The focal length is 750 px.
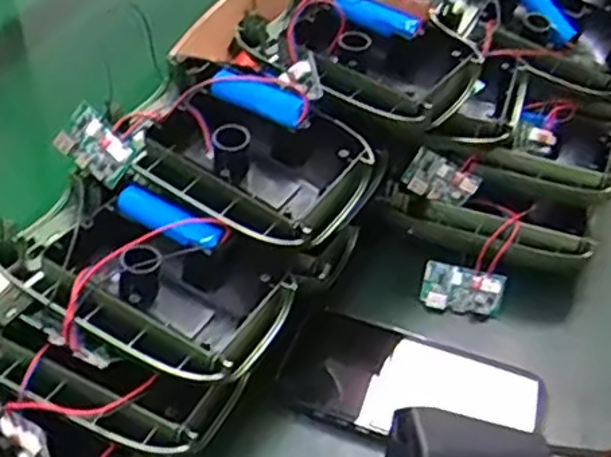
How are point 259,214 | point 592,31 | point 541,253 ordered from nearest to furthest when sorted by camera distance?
point 259,214 → point 541,253 → point 592,31

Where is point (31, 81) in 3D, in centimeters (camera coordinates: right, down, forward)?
(-42.1, -22.6, 114.4)

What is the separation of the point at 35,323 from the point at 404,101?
250 mm

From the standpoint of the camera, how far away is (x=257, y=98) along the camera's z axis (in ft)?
1.53

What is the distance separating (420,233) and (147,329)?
237 millimetres

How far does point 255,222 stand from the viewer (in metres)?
0.42

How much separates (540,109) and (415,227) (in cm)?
14.1

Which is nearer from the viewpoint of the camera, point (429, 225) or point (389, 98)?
point (389, 98)

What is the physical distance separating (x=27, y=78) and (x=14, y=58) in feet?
0.12

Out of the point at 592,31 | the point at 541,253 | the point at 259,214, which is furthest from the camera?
the point at 592,31

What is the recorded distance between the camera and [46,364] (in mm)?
391

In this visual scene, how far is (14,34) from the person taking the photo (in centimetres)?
110.4

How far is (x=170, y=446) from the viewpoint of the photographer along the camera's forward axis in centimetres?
37.5

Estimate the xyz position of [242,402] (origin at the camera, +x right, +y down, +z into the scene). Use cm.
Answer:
(-3.8, 10.5, 46.0)

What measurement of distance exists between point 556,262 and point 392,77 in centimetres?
17.3

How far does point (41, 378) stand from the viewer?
0.39 m

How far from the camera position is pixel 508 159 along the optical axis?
53.5 cm

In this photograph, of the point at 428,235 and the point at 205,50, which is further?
the point at 205,50

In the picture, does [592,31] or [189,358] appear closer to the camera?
[189,358]

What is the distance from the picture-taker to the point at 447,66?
0.50 meters

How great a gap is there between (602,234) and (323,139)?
265mm

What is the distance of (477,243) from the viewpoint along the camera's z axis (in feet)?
1.75

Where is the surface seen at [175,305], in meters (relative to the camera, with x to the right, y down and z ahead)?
(-0.074, 0.044, 0.429)
